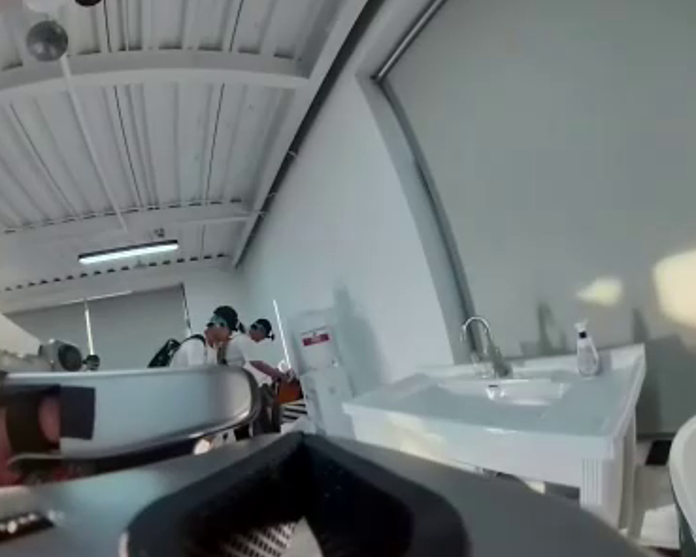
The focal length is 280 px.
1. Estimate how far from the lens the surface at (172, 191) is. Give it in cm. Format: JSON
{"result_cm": 255.7}
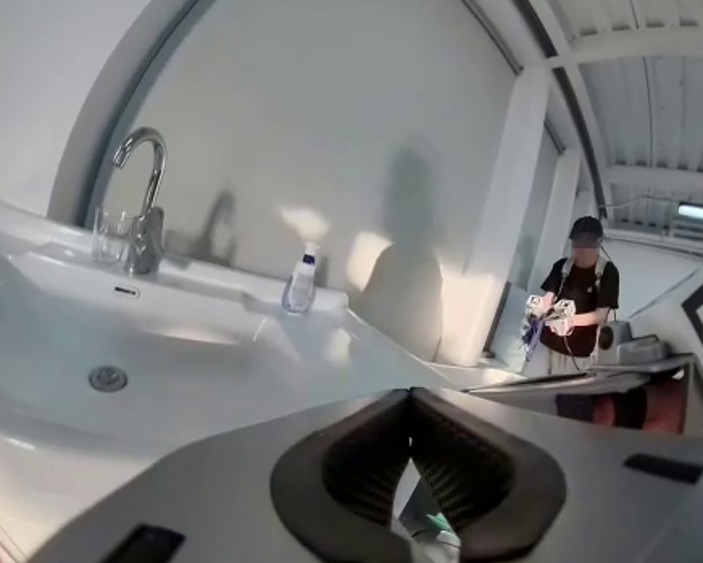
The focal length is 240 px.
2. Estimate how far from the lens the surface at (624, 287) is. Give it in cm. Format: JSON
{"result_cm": 207.6}
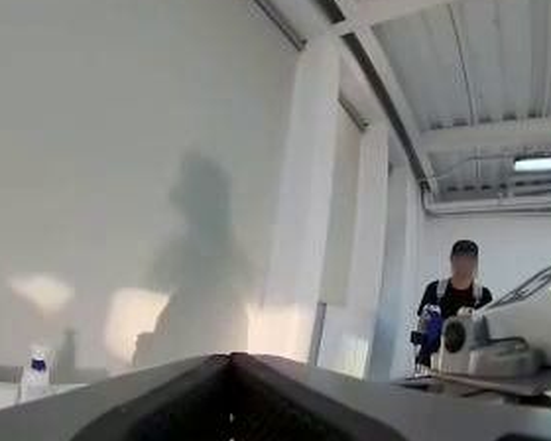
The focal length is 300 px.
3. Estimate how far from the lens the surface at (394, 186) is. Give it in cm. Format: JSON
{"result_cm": 289.1}
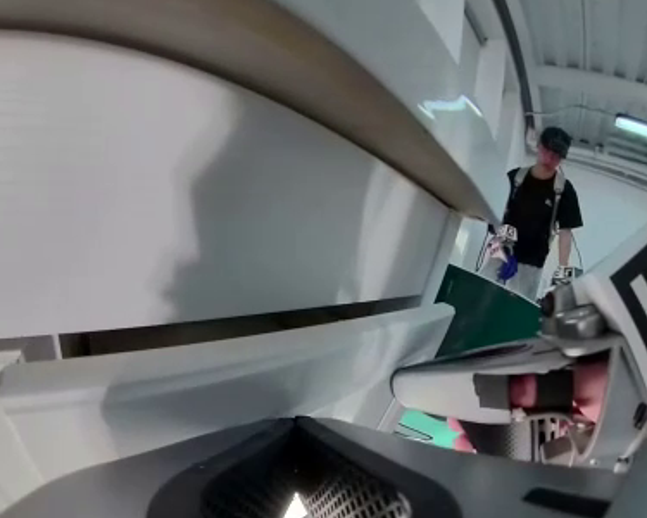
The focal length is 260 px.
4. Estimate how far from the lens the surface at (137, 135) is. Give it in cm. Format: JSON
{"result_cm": 7.3}
